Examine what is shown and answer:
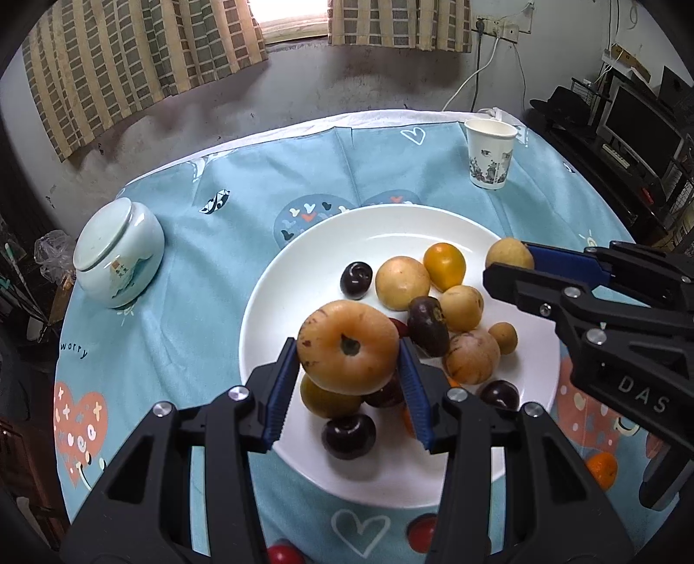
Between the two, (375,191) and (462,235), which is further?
(375,191)

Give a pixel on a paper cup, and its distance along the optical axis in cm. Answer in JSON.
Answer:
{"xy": [490, 152], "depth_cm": 26.6}

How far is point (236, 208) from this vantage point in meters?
0.304

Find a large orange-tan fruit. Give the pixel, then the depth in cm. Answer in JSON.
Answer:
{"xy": [347, 347], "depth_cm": 10.9}

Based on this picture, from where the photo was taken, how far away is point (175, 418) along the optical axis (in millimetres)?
60

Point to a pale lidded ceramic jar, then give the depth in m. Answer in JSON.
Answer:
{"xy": [117, 252], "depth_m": 0.202}

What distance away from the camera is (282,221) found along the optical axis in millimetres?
291

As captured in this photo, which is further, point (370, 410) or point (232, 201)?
point (232, 201)

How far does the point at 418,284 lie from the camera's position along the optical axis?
0.661 ft

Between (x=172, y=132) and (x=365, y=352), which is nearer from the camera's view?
(x=365, y=352)

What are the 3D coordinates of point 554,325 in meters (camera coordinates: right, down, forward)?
(0.170, 0.042, 0.168)

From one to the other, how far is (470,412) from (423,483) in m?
0.119

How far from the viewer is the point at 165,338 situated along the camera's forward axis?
0.214 m

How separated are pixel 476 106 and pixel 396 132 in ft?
2.566

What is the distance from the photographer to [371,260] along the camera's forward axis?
0.247 m

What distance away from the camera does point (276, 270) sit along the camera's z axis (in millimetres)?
220

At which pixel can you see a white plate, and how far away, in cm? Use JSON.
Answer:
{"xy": [304, 269], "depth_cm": 23.3}

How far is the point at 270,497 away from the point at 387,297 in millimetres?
183

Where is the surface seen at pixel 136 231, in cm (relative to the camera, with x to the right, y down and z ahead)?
(-23.2, -4.8, 22.4)

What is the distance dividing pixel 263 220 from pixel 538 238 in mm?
327

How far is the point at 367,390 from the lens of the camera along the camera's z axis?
0.107 meters
